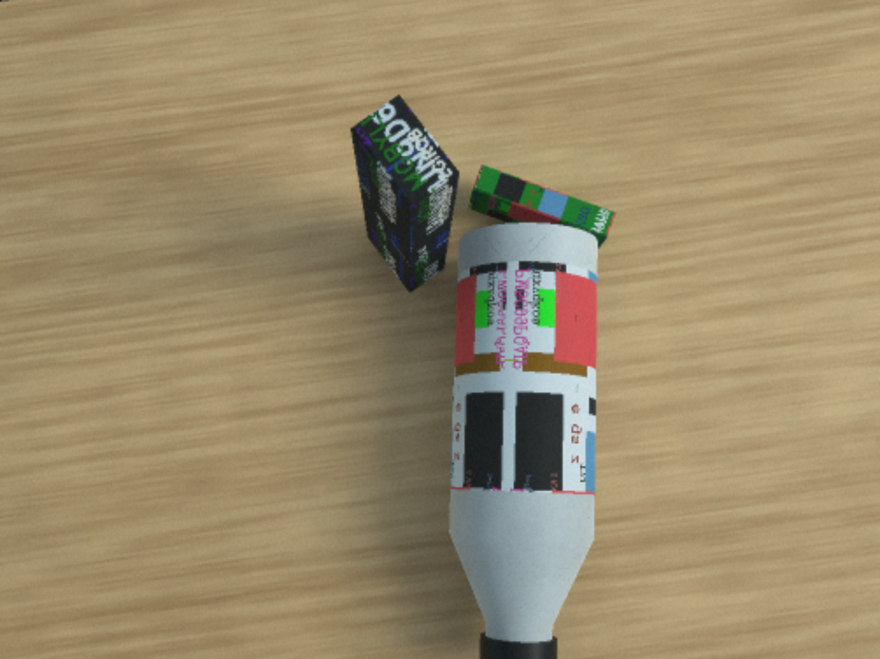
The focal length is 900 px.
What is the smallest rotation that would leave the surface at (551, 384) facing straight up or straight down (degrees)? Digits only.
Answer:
14
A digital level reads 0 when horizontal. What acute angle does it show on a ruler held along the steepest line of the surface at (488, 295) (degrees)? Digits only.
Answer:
38
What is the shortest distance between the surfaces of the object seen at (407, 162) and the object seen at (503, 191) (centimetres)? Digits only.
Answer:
2.5
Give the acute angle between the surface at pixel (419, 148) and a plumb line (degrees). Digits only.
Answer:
90
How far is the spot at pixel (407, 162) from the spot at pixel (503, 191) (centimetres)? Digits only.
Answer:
10.6
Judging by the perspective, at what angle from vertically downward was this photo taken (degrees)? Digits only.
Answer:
10
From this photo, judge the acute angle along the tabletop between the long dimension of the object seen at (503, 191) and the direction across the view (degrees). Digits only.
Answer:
20
